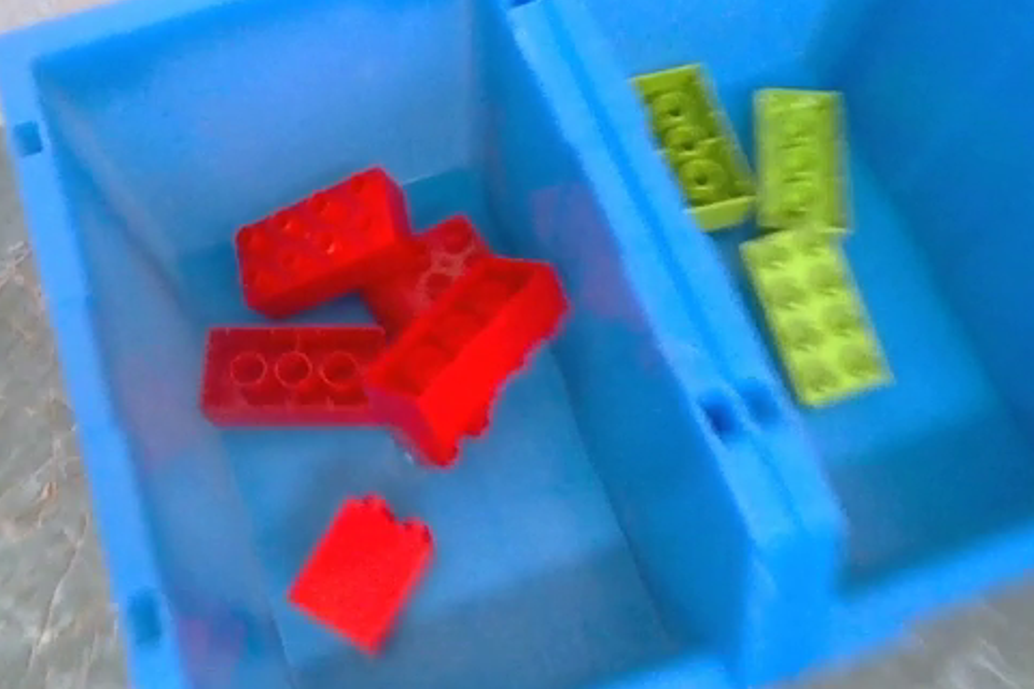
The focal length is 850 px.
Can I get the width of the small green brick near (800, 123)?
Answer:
Around 3.2 cm.
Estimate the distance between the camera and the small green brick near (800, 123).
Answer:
Around 33.5 cm.
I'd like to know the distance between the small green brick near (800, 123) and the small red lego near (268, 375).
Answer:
Around 23.1 cm.
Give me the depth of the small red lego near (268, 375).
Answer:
Around 29.8 cm.
